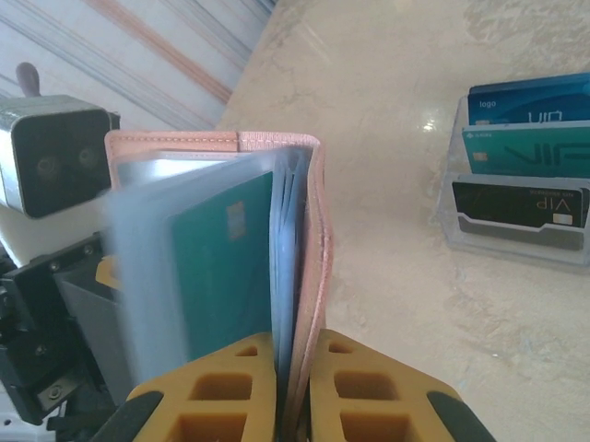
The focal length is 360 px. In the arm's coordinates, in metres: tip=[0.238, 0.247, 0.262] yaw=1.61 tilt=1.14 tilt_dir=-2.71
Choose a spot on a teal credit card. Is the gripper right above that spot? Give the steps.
Teal credit card: at (226, 267)
Spot straight below the gripper: (518, 403)
Error right in the picture ≈ -0.013 m
Error up in the picture ≈ 0.022 m
Picture right, in the arm's axes = (cos(yaw), sin(yaw)) = (cos(1.61), sin(1.61)) = (-0.039, 0.999)
Picture up, in the arm's axes = (-sin(yaw), cos(yaw)) = (-0.999, -0.039)
Move = error right × picture right + error up × picture up = -0.013 × (-0.039, 0.999) + 0.022 × (-0.999, -0.039) = (-0.021, -0.014) m
New position = tip + move = (0.238, 0.247) + (-0.021, -0.014) = (0.217, 0.233) m
Distance to move = √((-0.021)² + (-0.014)²) = 0.025 m
Lined up (within 0.02 m)? 0.025 ≥ 0.02, so no
